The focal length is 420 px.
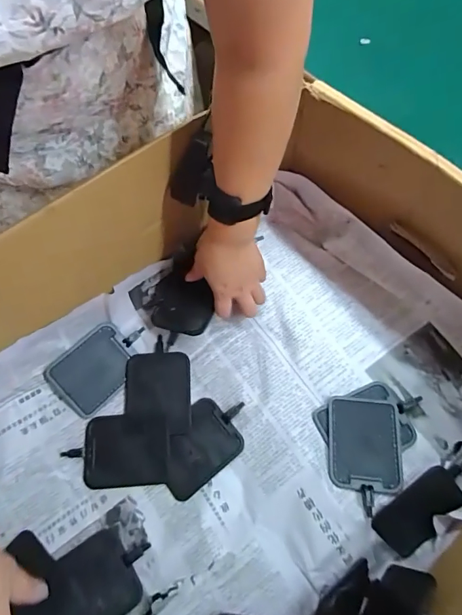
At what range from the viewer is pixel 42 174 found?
0.44 meters

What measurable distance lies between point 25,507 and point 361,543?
36.6 centimetres

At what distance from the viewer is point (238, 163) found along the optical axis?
1.175 ft

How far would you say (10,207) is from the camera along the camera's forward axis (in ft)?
1.58

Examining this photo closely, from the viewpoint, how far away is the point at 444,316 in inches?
19.22

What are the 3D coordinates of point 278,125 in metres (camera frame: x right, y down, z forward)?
(0.039, -0.149, 0.342)

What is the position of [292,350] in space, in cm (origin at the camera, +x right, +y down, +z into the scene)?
(7.9, 5.5, 55.3)

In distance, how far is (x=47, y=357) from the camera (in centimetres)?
50.3

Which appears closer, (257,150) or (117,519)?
(257,150)

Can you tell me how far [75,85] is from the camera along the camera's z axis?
340 millimetres

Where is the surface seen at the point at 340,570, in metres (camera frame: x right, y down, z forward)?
(0.113, 0.273, 0.461)

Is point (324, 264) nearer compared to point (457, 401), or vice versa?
point (457, 401)

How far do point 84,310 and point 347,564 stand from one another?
39.8 centimetres

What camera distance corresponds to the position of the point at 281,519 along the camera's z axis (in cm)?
47.9

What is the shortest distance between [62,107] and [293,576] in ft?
1.67

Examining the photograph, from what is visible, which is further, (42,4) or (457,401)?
(457,401)

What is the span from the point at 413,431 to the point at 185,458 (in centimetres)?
26.6

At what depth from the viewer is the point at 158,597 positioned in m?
0.44

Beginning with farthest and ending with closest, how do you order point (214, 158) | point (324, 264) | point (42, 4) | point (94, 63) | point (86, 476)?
1. point (324, 264)
2. point (86, 476)
3. point (214, 158)
4. point (94, 63)
5. point (42, 4)

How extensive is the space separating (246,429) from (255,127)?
1.115 ft

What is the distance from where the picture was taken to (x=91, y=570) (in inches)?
17.87

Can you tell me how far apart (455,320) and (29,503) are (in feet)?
1.68

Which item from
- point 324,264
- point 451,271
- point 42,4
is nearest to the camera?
point 42,4
